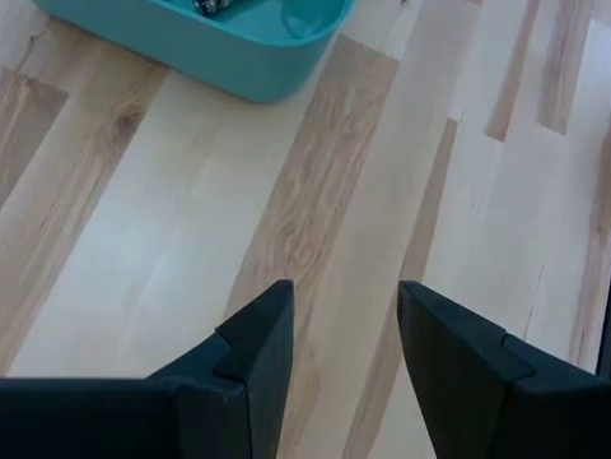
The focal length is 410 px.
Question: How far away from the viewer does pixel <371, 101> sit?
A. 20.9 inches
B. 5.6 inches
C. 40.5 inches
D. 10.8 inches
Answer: D

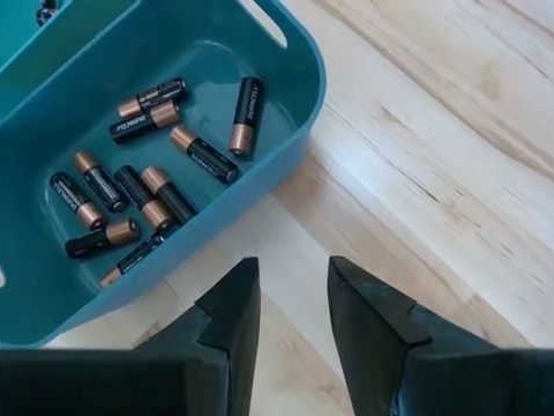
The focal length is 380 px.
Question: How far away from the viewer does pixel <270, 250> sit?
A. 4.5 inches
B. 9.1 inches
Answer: B

